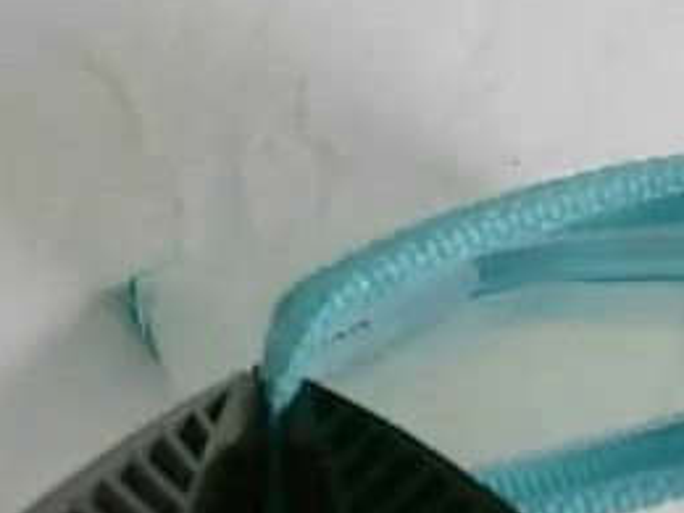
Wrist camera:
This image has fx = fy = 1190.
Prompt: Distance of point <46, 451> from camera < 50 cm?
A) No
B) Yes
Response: B

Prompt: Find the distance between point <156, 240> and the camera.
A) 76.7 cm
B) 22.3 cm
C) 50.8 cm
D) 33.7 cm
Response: D

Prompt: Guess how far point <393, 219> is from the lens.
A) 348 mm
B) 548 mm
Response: A

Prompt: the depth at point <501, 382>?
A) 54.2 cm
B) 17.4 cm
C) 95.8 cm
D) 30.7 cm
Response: D

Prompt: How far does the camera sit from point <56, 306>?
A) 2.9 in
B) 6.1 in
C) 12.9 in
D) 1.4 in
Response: C

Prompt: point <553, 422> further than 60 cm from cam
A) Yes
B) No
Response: B

